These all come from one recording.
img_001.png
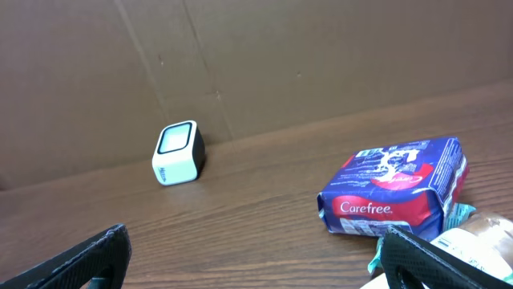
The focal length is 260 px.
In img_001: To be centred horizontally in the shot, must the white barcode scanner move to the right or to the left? right
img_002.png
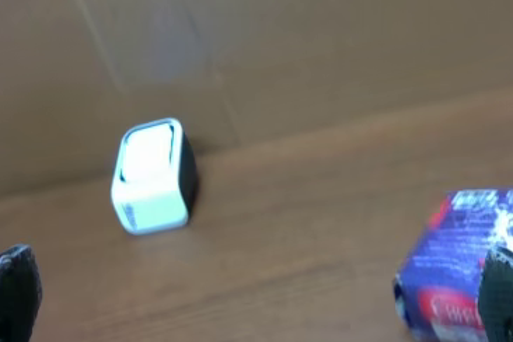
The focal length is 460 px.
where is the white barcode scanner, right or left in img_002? left
